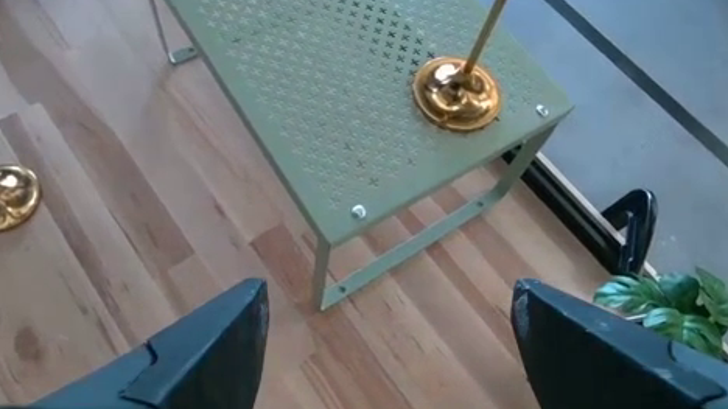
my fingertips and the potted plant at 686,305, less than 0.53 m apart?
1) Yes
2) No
1
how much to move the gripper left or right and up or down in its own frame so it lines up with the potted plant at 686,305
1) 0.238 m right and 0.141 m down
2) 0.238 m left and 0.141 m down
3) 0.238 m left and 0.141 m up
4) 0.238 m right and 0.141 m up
1
